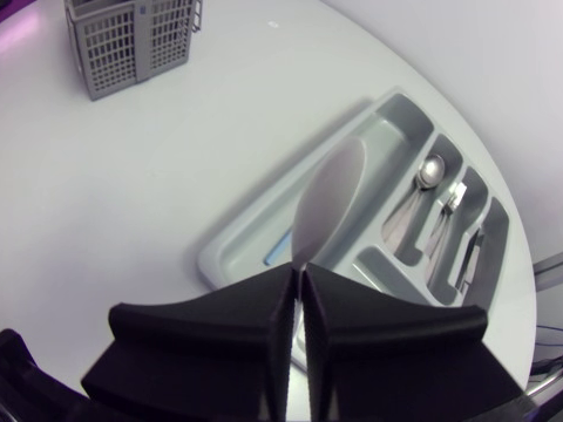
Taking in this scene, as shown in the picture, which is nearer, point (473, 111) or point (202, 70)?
point (202, 70)

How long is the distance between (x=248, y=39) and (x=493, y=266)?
50.9 cm

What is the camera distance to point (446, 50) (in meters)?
0.447

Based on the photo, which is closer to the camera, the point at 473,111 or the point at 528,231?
the point at 473,111

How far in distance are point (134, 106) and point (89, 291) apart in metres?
0.205

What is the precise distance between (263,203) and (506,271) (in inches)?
17.50

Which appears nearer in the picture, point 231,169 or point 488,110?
point 231,169

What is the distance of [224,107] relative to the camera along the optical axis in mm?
295

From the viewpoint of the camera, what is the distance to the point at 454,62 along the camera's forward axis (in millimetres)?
452

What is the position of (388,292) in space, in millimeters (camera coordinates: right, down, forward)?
(105, 82, 241)

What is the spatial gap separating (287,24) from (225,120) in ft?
0.991

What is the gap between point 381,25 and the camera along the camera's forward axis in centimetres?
50.9

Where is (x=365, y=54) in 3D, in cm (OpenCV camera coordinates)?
(16.9, -32.4, 46.3)

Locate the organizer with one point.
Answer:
(244, 239)

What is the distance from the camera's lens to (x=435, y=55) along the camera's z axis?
1.553 feet

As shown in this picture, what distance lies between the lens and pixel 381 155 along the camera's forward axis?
33.9 centimetres

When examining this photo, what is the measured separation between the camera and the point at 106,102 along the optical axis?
0.815ft

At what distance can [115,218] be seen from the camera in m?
0.210
